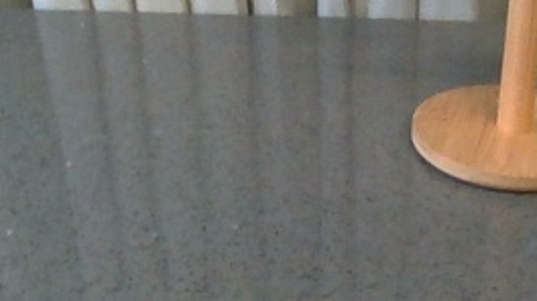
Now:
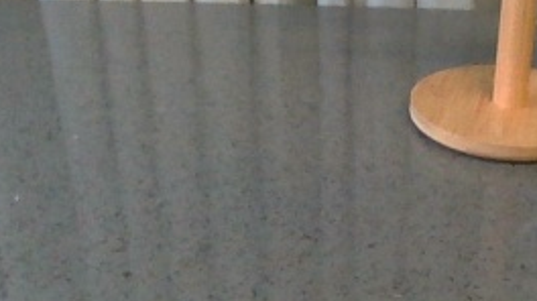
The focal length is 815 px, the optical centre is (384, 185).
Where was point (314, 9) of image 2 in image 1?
[314, 21]
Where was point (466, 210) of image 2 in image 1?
[470, 245]
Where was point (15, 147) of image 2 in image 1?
[8, 175]
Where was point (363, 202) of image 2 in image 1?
[364, 236]
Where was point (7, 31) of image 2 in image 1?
[1, 45]
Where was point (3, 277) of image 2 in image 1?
out of view
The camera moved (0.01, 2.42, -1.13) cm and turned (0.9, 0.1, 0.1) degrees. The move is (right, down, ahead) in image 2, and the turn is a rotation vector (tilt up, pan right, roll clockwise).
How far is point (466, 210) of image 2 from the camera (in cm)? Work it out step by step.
In image 1: (470, 245)
Lens distortion: small
Without the rotation = (470, 245) rotated by (-0.9, -0.1, -0.1) degrees = (469, 258)
Shift in y = 258 − 210 = 48 px
Pixels from centre = 258 − 185 = 73 px
Depth = (focal length × move down − pixels from centre × move ahead) ÷ shift = (815 × 2.42 − 73 × (-1.13)) ÷ 48 = (1972.3 − (-82.49)) ÷ 48 = 2054.79 ÷ 48 = 42.8 cm
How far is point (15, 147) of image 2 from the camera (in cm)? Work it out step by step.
In image 1: (8, 175)
Lens distortion: small
Without the rotation = (8, 175) rotated by (-0.9, -0.1, -0.1) degrees = (6, 188)
Shift in y = 188 − 147 = 41 px
Pixels from centre = 188 − 185 = 3 px
Depth = (focal length × move down − pixels from centre × move ahead) ÷ shift = (815 × 2.42 − 3 × (-1.13)) ÷ 41 = (1972.3 − (-3.39)) ÷ 41 = 1975.69 ÷ 41 = 48.2 cm
